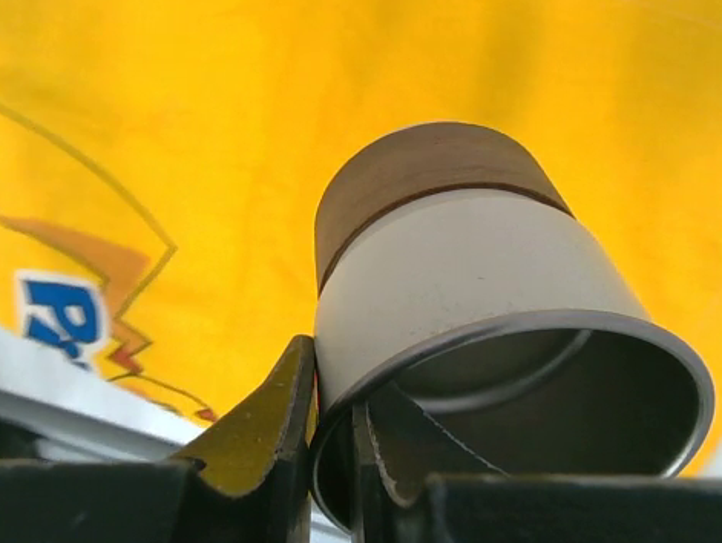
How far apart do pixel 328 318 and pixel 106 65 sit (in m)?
0.276

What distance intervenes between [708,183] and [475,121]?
105mm

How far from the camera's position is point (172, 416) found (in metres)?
0.453

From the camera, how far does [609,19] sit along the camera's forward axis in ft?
0.807

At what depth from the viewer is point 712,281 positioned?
281 mm

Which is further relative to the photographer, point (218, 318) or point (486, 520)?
point (218, 318)

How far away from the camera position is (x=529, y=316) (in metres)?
0.099

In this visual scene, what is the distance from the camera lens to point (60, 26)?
1.081 ft

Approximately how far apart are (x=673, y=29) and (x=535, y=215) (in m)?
0.172

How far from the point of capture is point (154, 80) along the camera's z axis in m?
0.326

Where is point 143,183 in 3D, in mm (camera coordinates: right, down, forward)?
(-132, -53, 359)

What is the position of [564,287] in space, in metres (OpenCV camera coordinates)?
(0.035, 0.003, 0.105)

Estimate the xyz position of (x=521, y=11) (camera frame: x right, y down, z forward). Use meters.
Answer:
(0.069, -0.111, 0.255)

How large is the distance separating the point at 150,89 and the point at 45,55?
73mm

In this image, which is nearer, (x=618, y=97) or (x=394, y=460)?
(x=394, y=460)

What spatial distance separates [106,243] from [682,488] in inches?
15.92

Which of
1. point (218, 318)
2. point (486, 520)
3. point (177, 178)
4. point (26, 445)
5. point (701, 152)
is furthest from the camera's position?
point (26, 445)

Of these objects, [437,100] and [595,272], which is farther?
[437,100]

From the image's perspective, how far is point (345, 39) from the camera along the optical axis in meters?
0.283

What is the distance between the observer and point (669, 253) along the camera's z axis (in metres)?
0.281

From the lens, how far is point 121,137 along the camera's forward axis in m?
0.350

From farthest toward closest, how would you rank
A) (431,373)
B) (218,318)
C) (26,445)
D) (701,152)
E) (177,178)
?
(26,445)
(218,318)
(177,178)
(701,152)
(431,373)

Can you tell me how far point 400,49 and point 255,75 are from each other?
78 mm
